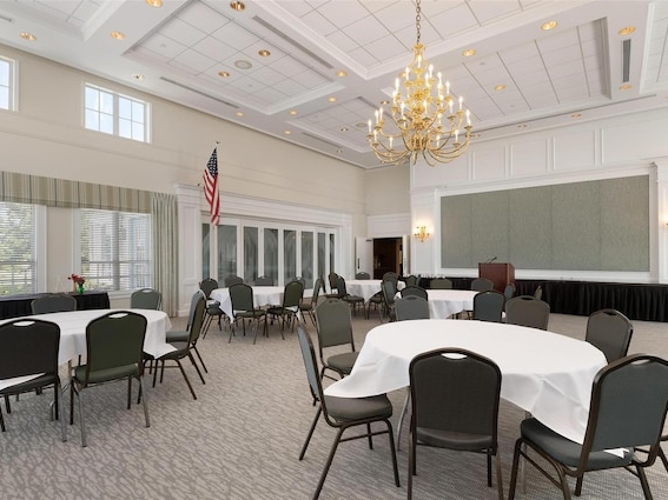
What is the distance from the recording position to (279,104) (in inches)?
347

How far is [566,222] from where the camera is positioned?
9.64m

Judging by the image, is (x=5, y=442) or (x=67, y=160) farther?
(x=67, y=160)

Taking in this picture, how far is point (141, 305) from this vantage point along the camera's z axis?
5125 mm

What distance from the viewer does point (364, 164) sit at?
13.8 m

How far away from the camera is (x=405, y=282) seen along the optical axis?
9048mm

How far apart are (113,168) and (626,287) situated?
37.6ft

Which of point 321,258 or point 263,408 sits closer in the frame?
point 263,408

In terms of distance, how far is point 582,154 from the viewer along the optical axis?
9352 mm

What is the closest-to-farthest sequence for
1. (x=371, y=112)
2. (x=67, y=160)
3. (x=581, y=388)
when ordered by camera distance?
(x=581, y=388) < (x=67, y=160) < (x=371, y=112)

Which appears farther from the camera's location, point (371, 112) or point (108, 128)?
point (371, 112)

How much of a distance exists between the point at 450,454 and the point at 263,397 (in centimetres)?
197

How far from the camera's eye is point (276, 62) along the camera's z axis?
6.89 meters

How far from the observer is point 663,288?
7.88m

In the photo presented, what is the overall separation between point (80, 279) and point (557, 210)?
11.0m

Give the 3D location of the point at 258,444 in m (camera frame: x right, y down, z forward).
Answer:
(-0.59, 1.53, 2.90)

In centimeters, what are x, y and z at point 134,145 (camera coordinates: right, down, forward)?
(-428, -226, 797)

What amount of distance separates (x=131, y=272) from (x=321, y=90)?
5678 millimetres

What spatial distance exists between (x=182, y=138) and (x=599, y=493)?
943 cm

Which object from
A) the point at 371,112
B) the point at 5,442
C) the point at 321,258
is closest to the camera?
the point at 5,442

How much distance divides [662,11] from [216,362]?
8.20 m

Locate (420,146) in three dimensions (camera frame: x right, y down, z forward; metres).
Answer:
(1.14, -1.37, 4.85)

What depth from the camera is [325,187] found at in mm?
12878
